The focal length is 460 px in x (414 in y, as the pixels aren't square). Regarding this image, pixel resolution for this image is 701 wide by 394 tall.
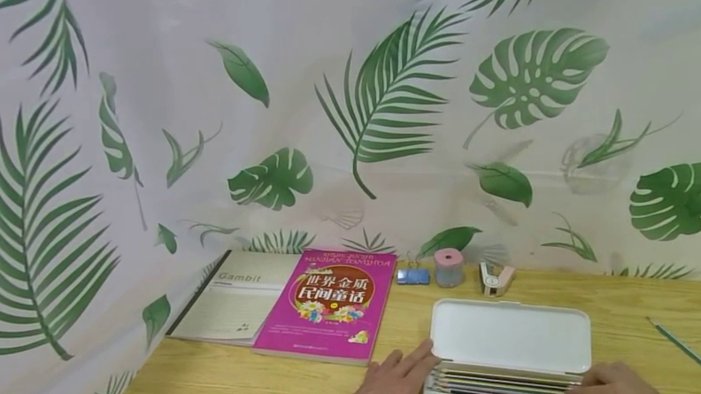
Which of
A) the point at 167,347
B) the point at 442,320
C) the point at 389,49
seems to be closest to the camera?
the point at 389,49

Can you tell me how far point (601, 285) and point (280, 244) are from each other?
0.532 metres

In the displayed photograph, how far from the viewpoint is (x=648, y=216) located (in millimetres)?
598

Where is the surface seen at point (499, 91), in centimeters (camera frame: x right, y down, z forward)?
(17.1, -13.3, 52.0)

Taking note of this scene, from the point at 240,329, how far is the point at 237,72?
0.392m

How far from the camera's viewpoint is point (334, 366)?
0.603 meters

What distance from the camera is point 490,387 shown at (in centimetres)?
53.2

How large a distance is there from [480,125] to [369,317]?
333mm

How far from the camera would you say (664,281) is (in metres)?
0.658

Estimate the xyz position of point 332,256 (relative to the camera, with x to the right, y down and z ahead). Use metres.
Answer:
(-0.030, 0.113, 0.784)

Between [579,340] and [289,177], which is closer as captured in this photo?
[579,340]

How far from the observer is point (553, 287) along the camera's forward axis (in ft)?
2.215

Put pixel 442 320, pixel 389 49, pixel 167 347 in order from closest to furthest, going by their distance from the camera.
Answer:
pixel 389 49
pixel 442 320
pixel 167 347

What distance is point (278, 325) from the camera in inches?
26.18

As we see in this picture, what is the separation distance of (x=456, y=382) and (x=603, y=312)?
0.254 metres

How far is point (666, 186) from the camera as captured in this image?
0.564 metres

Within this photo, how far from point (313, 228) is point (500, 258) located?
313 millimetres

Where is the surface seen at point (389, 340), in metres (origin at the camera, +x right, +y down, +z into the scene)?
(0.054, 0.225, 0.634)

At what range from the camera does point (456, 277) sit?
27.40 inches

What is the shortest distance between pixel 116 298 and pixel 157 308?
0.153 metres

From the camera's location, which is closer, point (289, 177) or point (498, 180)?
point (498, 180)

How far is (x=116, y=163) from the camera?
0.478 m

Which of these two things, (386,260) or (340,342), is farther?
(386,260)
